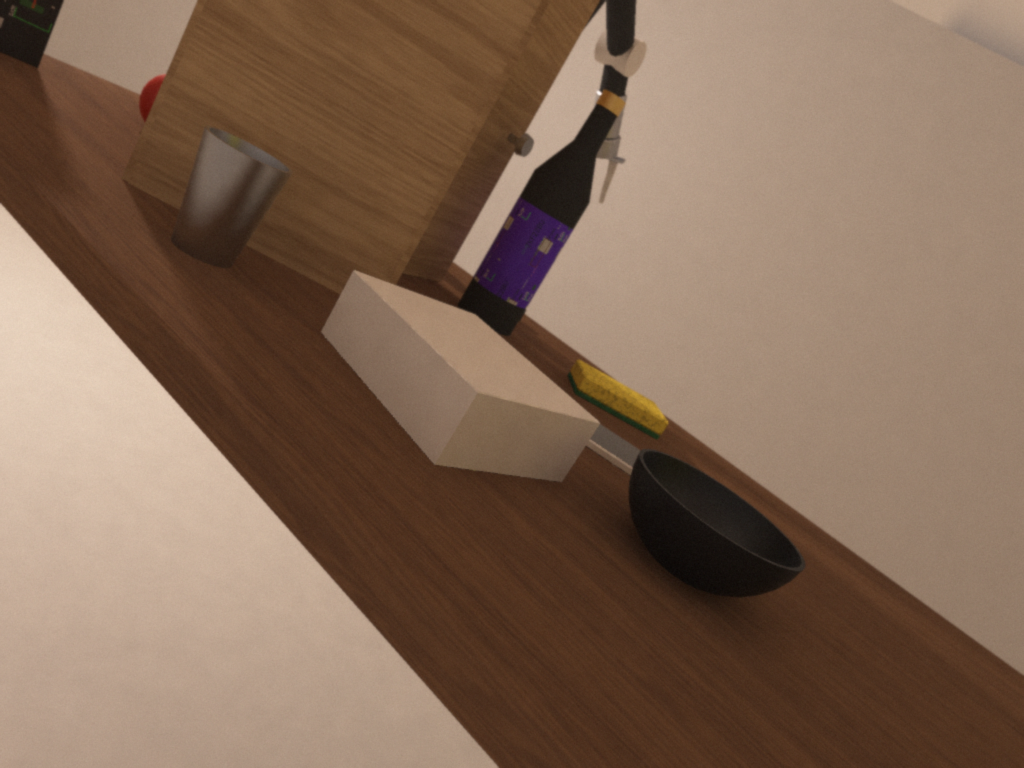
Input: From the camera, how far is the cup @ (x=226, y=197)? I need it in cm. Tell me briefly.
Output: Approximately 52.5 cm.
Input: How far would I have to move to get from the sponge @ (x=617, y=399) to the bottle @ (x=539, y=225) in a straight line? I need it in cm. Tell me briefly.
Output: Estimated: 21.9 cm.
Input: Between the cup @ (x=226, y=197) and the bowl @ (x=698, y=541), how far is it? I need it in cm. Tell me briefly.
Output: Roughly 39.7 cm in a straight line.
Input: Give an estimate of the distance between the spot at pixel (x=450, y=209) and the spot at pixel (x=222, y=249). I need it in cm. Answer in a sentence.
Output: They're about 38.7 cm apart.
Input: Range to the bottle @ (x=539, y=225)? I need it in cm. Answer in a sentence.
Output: The camera is 85.4 cm from the bottle @ (x=539, y=225).
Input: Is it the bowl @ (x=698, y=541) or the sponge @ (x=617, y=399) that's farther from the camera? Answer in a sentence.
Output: The sponge is more distant.
